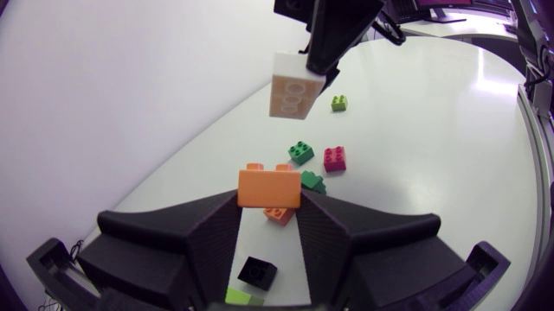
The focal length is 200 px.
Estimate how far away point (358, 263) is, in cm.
3.8
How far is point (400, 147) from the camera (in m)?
0.25
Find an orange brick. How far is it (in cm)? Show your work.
Position in the image: (268, 187)
Edge pixels: (238, 185), (301, 186)
Size in pixels = √((301 - 238)² + (186 - 185)²) = 63 px
True size ≈ 3.4 cm
Depth = focal length × true size / size in pixels = 200 × 3.4 / 63 = 10.8 cm
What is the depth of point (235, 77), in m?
0.73
